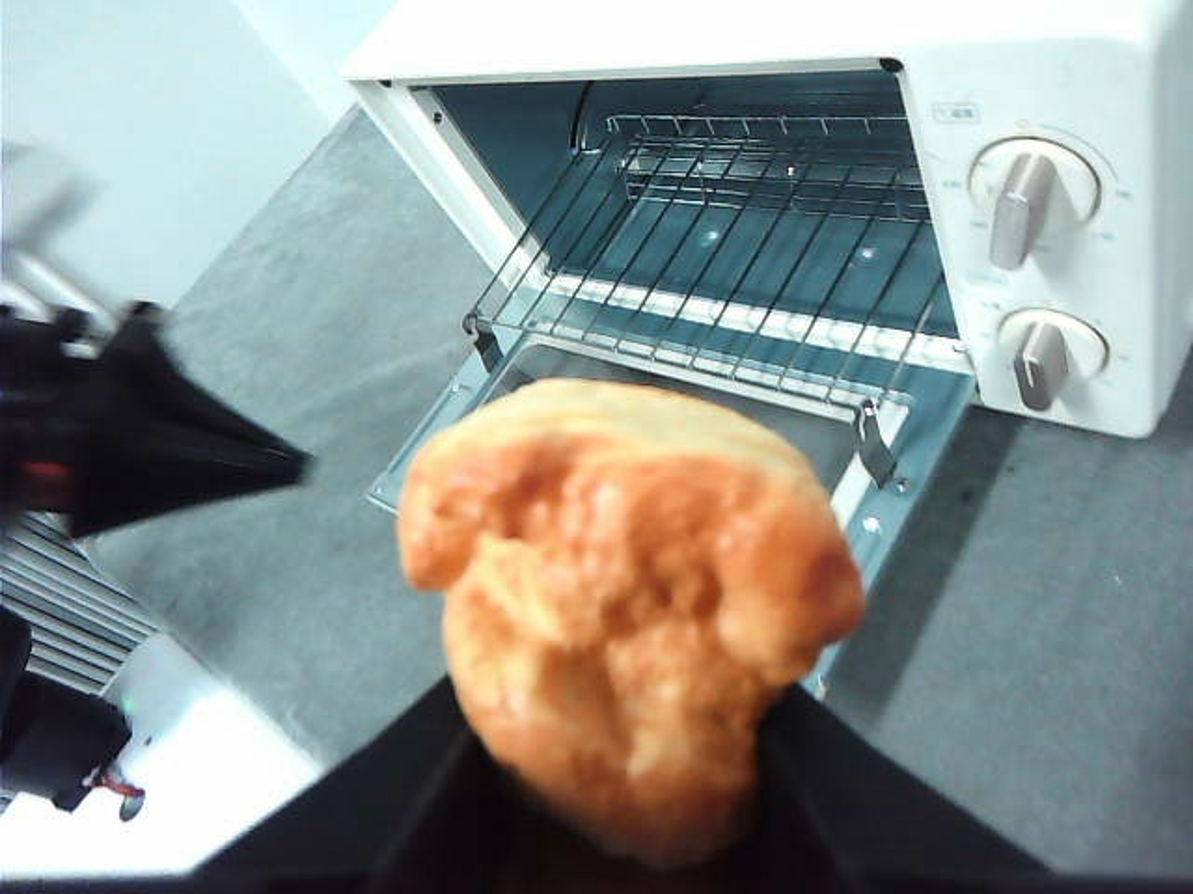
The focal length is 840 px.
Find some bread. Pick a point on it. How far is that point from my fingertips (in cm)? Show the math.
Where the fingertips would meet: at (618, 646), depth ≈ 12.3 cm
Bread: at (636, 550), depth ≈ 7.8 cm
Ahead = object depth - fingertip depth = 7.8 - 12.3 = -4.5 cm
Right of the fingertips ≈ 0.1 cm
Down from the fingertips ≈ -2.0 cm
Total distance = √(ahead² + right² + down²) = √((-4.5)² + 0.1² + (-2.0)²) = 4.9 cm
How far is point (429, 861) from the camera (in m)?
0.076
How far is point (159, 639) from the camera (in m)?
0.562
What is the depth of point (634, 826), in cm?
7.9
